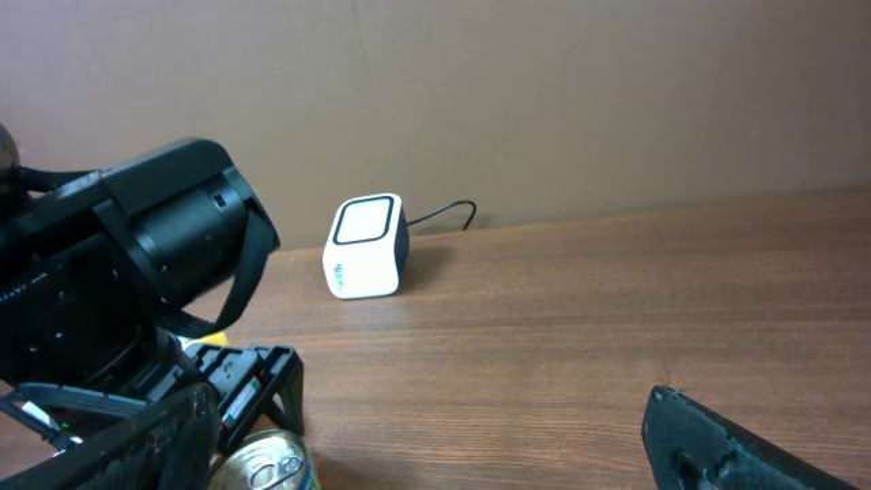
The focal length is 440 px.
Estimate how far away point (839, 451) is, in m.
0.254
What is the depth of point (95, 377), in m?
0.187
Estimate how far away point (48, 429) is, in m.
0.202
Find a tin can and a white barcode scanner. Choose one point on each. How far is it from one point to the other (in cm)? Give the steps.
Tin can: at (255, 462), depth ≈ 24.1 cm
White barcode scanner: at (368, 242), depth ≈ 52.0 cm
Difference across the image ≈ 12.3 cm
Depth difference = 52.0 - 24.1 = 27.9 cm
Distance = √(difference across the image² + depth difference²) = √(12.3² + 27.9²) = 30.5 cm
